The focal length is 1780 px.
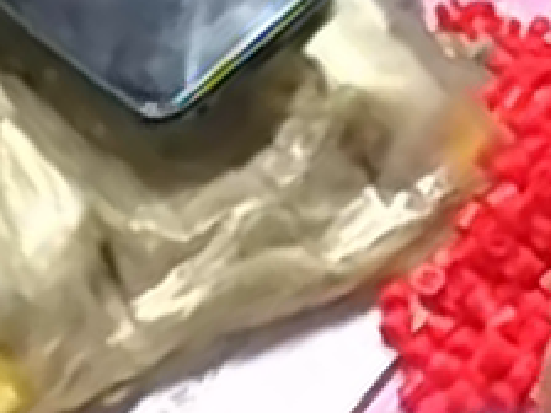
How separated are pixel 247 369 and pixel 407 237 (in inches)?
2.32

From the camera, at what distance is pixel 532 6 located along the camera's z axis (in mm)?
600

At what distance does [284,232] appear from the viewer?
49.6 cm

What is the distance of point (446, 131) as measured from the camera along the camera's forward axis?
0.516 meters

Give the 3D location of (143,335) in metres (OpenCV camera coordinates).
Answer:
(-0.034, 0.034, 0.476)

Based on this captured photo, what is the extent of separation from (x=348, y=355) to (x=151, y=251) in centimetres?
6.1

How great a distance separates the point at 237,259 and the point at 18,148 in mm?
65

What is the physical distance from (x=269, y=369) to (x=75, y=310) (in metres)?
0.059

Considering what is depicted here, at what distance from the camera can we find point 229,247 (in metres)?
0.487

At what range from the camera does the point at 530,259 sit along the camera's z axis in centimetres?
49.9

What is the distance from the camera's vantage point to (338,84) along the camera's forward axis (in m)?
0.505

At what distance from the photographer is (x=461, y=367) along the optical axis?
1.604 ft

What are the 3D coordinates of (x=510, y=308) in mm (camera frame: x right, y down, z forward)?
(65, 29, 495)

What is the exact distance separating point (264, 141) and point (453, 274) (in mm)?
68

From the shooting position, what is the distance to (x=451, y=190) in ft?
1.668

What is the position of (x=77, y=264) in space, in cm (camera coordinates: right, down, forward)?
(-5.0, 1.5, 46.4)

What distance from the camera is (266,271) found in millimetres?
483
